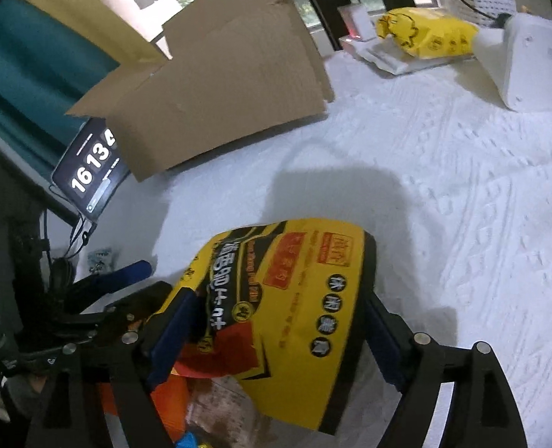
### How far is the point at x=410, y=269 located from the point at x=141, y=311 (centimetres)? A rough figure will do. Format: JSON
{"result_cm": 16}

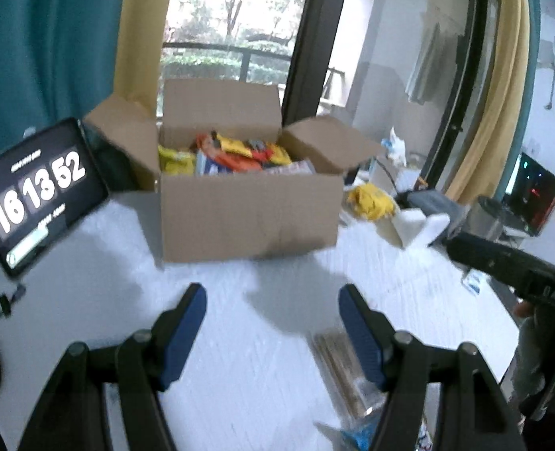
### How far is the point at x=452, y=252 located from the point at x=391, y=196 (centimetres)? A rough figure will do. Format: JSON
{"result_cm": 45}

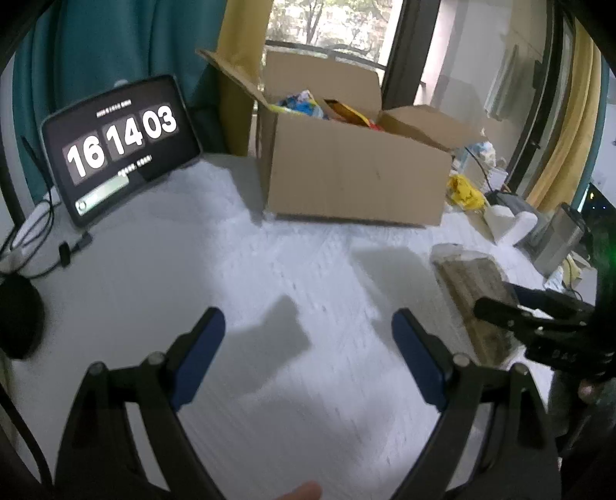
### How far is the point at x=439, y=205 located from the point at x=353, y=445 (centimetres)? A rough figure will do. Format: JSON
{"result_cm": 32}

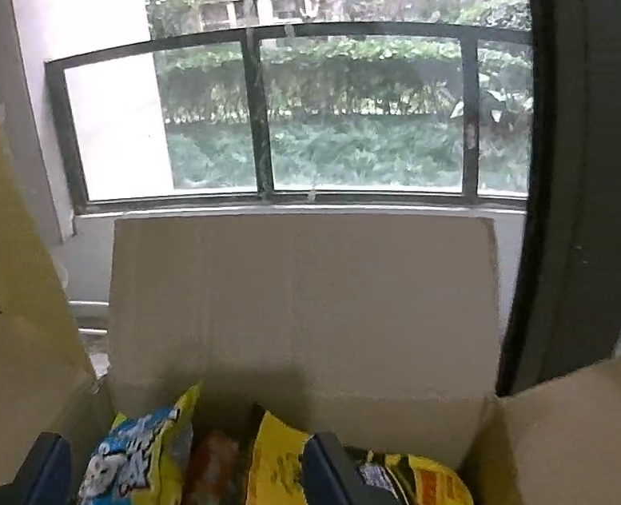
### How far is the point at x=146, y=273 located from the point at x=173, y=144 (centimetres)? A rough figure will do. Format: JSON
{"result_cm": 151}

